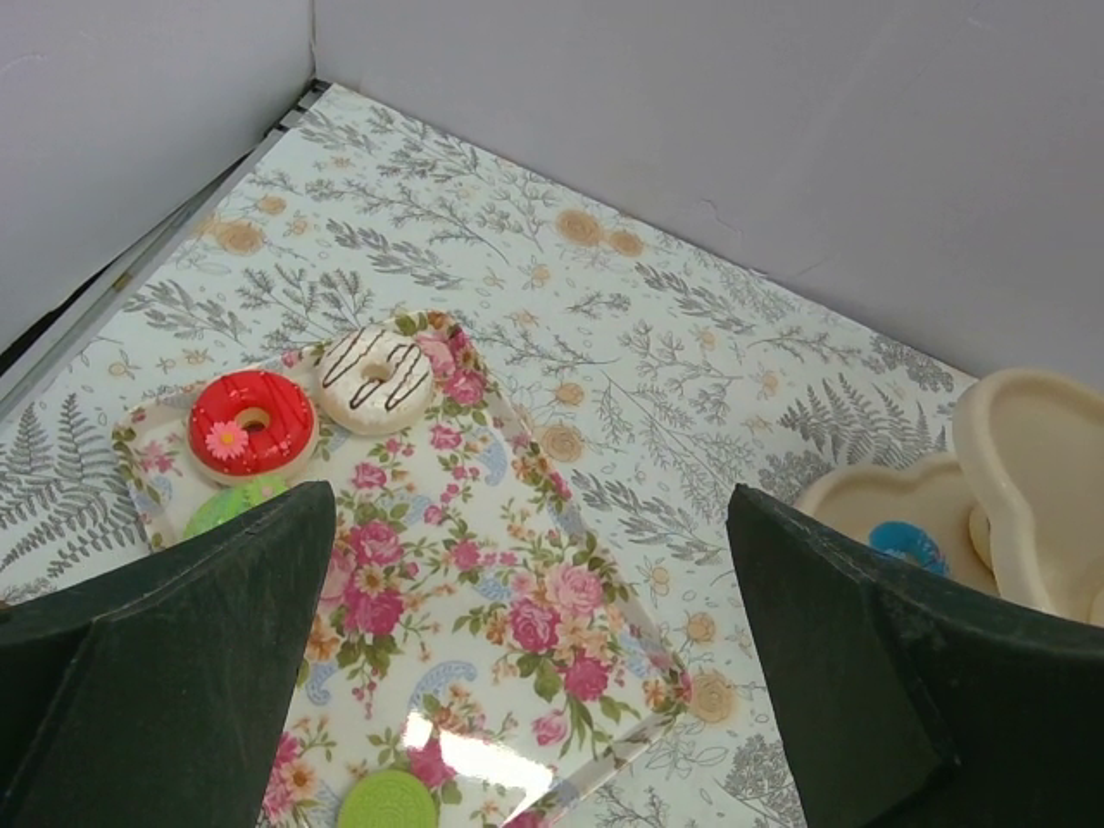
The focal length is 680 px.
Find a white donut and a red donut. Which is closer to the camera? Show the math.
White donut: pixel (373, 371), depth ≈ 40.8 cm
Red donut: pixel (254, 421), depth ≈ 36.7 cm
Depths: 36.7 < 40.8
Answer: red donut
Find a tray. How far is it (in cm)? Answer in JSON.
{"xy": [489, 663], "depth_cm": 36.1}
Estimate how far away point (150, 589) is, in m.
0.085
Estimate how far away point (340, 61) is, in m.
0.548
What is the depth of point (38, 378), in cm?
42.6
